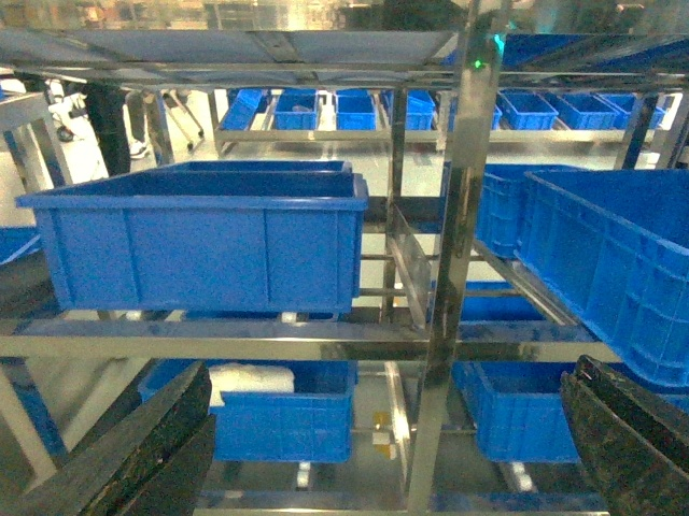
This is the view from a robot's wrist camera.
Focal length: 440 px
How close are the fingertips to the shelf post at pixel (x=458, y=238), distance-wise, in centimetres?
41.4
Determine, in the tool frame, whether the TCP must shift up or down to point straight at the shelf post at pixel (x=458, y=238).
down
